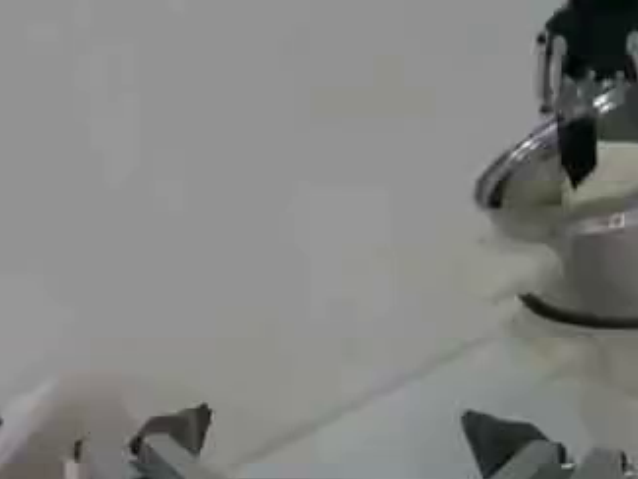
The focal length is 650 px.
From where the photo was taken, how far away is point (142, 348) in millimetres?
743

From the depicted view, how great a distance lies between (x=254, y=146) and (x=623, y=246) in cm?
45.4

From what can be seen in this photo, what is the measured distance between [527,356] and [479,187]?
126 millimetres

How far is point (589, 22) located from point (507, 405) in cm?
35.3

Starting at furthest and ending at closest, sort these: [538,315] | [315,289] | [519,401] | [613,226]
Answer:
[315,289] > [519,401] > [538,315] > [613,226]

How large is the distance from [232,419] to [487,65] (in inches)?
19.10

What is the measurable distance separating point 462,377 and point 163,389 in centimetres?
34.1

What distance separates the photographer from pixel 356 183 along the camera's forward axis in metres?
0.706

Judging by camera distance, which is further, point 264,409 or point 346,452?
point 264,409

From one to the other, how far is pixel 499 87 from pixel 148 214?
15.75 inches

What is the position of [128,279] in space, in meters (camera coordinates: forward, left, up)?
(0.729, 0.215, -0.046)

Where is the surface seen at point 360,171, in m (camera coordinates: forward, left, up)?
(0.703, -0.044, 0.072)

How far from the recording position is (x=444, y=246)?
0.718m

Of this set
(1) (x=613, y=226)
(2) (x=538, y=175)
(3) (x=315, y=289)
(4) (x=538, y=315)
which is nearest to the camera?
(1) (x=613, y=226)

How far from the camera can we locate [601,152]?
0.488 metres

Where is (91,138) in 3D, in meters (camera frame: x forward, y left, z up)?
(0.700, 0.246, 0.109)

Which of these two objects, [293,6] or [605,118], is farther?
[293,6]

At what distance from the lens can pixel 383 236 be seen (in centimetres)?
71.7

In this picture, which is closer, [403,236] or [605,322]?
[605,322]

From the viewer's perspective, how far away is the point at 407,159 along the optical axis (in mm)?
701

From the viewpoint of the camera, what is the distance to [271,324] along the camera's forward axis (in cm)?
73.6

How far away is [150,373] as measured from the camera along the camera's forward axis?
749mm

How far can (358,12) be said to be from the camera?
0.670 metres
